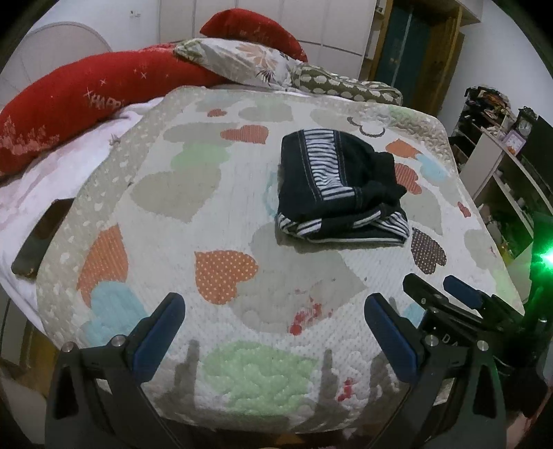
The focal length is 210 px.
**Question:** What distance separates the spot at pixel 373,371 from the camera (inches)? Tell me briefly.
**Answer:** That's 5.6 inches.

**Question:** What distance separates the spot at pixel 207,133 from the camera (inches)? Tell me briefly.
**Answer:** That's 13.6 inches.

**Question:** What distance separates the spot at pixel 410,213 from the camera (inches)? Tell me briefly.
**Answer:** That's 10.5 inches.

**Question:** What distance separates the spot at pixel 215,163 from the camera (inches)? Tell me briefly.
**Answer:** That's 11.3 inches.

